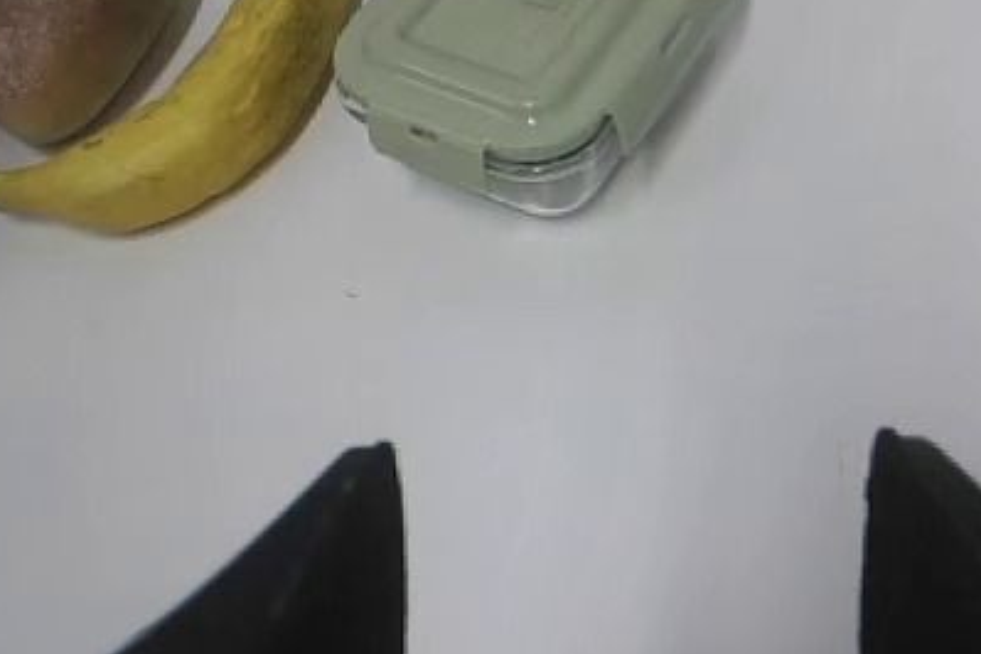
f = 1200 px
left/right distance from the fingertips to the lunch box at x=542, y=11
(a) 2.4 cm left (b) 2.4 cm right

a

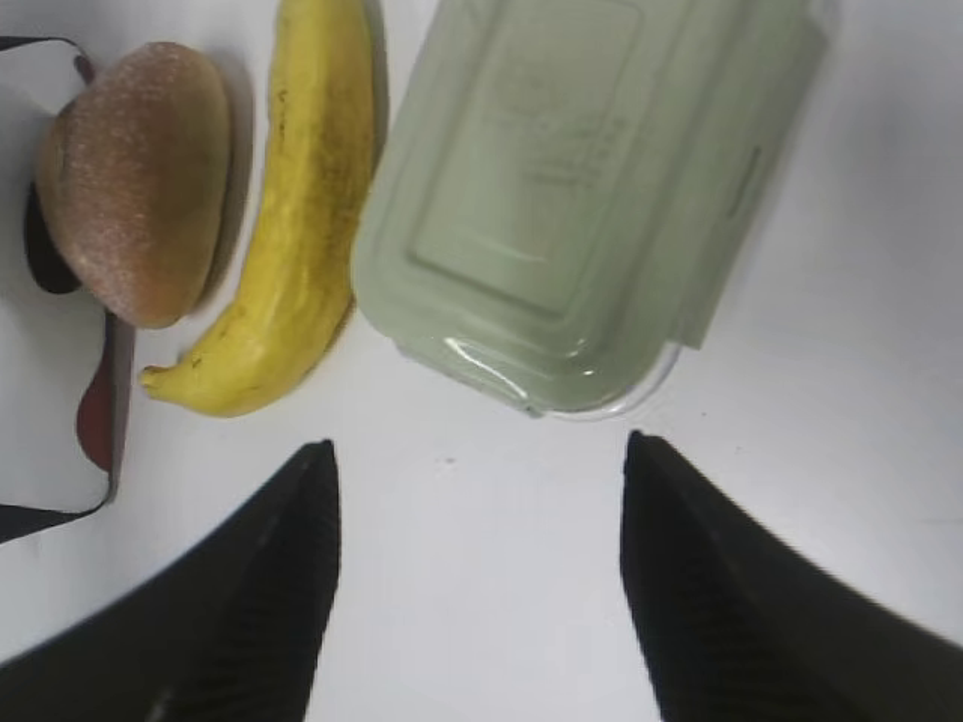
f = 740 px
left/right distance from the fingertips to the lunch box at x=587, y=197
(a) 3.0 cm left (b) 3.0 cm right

b

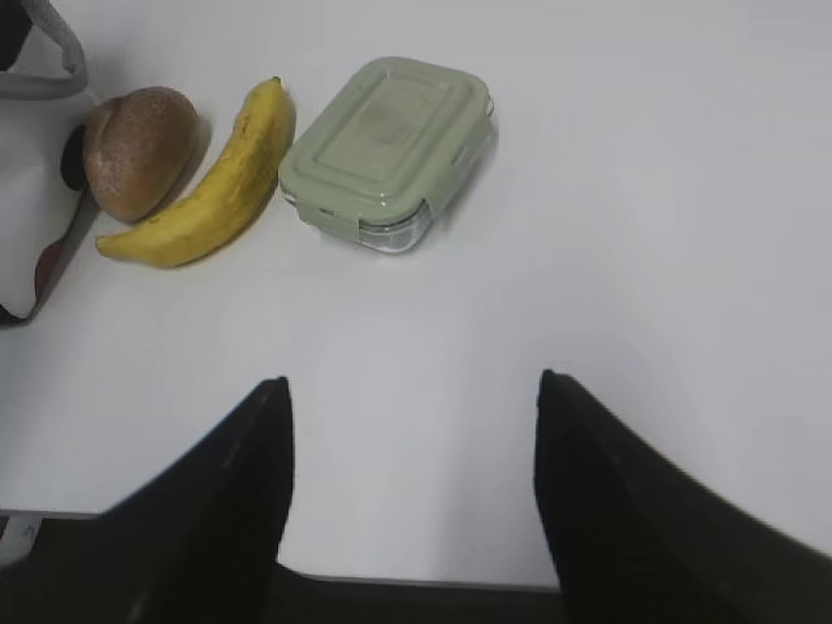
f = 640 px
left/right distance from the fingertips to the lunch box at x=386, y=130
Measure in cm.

1.1 cm left.

